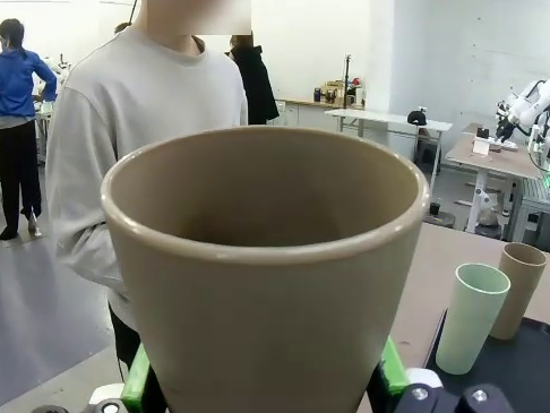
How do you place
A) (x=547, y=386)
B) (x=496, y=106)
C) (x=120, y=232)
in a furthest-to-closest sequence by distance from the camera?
(x=496, y=106) → (x=547, y=386) → (x=120, y=232)

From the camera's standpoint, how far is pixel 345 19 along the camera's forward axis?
521.6 centimetres

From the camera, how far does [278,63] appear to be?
5874 mm

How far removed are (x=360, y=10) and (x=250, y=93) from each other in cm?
226.6

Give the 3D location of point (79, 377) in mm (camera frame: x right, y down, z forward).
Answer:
(-864, 773, 1582)

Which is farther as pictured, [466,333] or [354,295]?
[466,333]

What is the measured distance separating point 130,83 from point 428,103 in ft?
17.735

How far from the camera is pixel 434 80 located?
518.8 centimetres

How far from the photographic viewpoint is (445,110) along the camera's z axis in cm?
521.9

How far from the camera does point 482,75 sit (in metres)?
4.826

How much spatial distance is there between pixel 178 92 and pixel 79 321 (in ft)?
5.769

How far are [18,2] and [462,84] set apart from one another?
6.219 metres

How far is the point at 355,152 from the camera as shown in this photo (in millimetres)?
114

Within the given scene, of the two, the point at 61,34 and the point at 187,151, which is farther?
the point at 61,34

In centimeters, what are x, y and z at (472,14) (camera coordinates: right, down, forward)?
(269.0, -255.2, 464.4)

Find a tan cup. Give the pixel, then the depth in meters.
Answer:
[260, 266], 0.064 meters

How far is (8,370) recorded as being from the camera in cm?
152.2

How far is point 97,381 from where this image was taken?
157.2 centimetres
